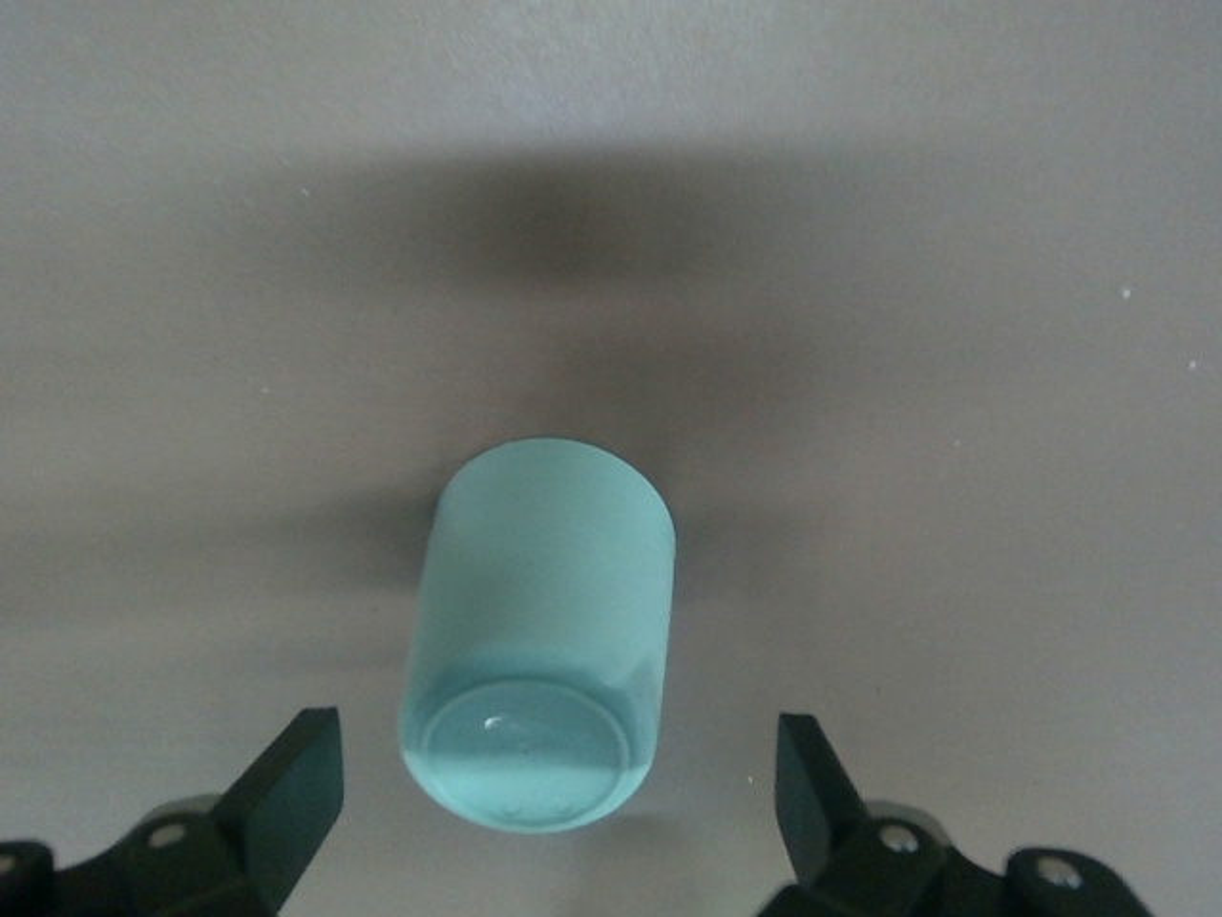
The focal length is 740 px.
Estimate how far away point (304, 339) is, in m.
0.20
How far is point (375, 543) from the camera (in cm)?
23.1
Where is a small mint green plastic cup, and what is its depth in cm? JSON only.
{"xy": [537, 660], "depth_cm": 14.7}
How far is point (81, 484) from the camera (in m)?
0.22
